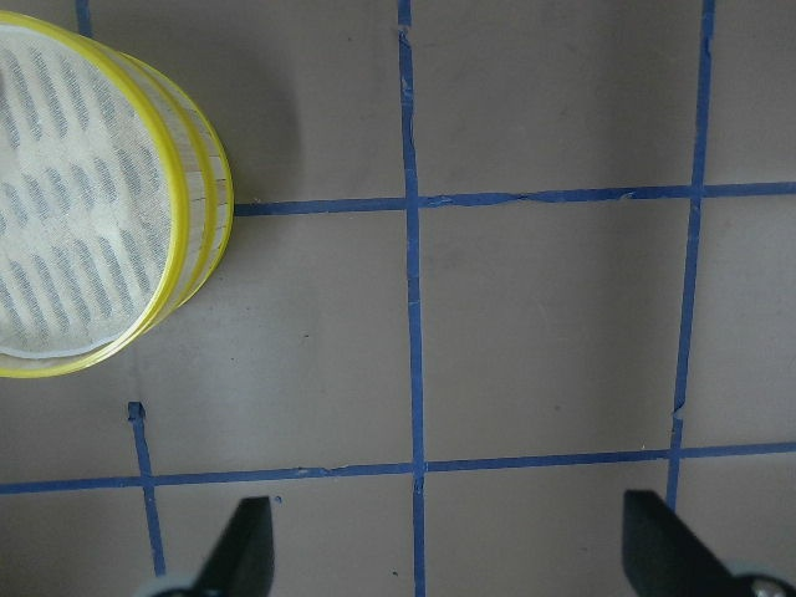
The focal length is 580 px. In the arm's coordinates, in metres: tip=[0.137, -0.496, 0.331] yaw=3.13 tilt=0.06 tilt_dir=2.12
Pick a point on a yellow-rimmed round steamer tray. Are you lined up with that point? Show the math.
Yellow-rimmed round steamer tray: pixel (117, 185)
Going straight down, the gripper lands at: (403, 303)
Gap right in the image ≈ -0.188 m
Gap up in the image ≈ 0.100 m
Image right, in the arm's axes = (cos(yaw), sin(yaw)) = (cos(3.13), sin(3.13)) = (-1.000, 0.012)
Image up, in the arm's axes = (-sin(yaw), cos(yaw)) = (-0.012, -1.000)
Move = gap right * image right + gap up * image up = -0.188 * (-1.000, 0.012) + 0.100 * (-0.012, -1.000) = (0.187, -0.102) m
Goal = tip + move = (0.137, -0.496) + (0.187, -0.102) = (0.324, -0.598) m
Length of the move = sqrt(0.187^2 + (-0.102)^2) = 0.213 m
Lined up (within 0.02 m)? 0.213 >= 0.02, so no
